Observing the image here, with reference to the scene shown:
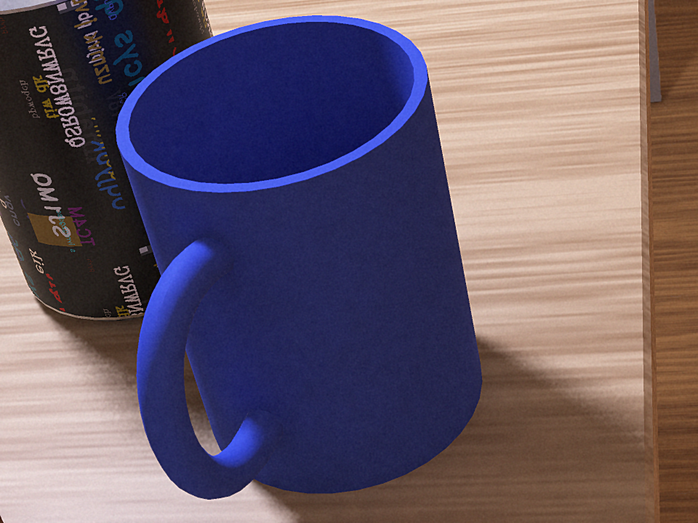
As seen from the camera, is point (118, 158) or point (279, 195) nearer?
point (279, 195)

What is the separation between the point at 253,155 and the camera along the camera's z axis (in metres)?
0.409

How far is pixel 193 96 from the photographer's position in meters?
0.390

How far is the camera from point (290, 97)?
40.1 cm

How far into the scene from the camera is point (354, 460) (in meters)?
0.383

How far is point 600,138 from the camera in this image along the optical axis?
1.599 ft

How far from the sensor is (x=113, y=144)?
419 millimetres

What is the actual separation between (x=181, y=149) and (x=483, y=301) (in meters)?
0.098

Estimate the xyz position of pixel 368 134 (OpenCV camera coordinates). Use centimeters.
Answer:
(0.5, -3.2, 40.2)

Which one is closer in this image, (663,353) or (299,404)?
(299,404)

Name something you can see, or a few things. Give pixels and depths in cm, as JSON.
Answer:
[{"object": "mug", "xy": [299, 260], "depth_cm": 34.5}]

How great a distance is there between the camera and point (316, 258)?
346 millimetres

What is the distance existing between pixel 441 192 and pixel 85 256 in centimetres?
12.1

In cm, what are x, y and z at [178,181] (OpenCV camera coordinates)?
(-3.7, -1.7, 34.2)

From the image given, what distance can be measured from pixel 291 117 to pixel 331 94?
0.013m

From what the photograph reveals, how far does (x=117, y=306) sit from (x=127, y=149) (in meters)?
0.104

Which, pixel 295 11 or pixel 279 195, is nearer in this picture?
pixel 279 195

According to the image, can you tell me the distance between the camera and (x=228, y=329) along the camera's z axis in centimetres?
36.3
